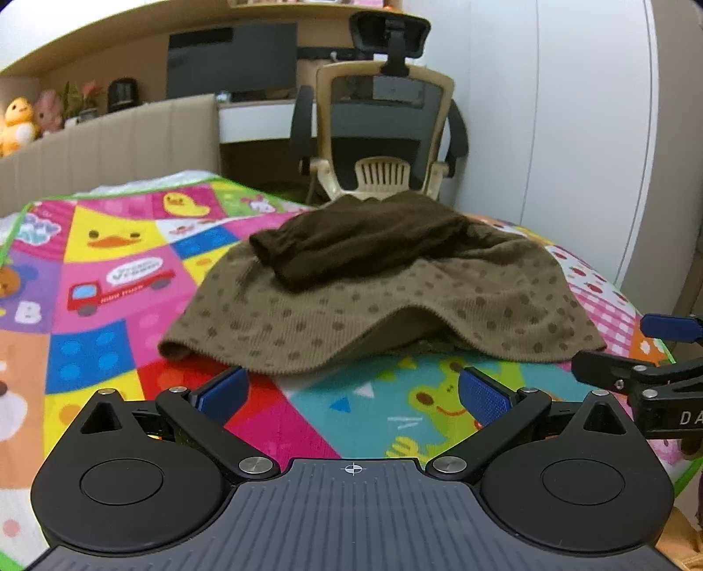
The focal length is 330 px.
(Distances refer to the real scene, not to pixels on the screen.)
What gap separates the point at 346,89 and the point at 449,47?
0.506 m

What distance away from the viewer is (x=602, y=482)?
42 millimetres

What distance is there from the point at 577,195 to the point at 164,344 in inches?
32.28

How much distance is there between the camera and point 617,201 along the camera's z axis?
506 mm

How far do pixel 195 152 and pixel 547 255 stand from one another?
4.082ft

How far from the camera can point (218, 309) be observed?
0.941 ft

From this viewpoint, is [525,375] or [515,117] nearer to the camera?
[525,375]

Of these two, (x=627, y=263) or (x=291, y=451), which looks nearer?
(x=291, y=451)

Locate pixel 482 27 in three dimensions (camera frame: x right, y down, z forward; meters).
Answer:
(0.412, -0.846, 0.753)

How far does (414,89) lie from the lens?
34.47 inches

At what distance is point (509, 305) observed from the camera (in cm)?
27.9

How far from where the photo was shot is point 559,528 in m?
0.035

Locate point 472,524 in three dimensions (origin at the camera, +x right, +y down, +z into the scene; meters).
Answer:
(0.020, 0.040, 0.042)

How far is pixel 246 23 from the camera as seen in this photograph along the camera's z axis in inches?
47.00

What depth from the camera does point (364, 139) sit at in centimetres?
100.1

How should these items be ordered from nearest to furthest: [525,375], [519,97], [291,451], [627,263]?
[291,451] → [525,375] → [627,263] → [519,97]

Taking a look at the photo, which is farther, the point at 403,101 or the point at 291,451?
the point at 403,101

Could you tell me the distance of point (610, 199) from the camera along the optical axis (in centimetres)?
52.2

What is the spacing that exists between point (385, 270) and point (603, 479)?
12.92 inches

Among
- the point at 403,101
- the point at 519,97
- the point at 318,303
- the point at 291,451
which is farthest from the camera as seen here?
the point at 403,101

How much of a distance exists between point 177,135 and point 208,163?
17.7 centimetres

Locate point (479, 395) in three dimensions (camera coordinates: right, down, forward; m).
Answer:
(0.047, 0.041, 0.113)

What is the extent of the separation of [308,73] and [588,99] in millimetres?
1437
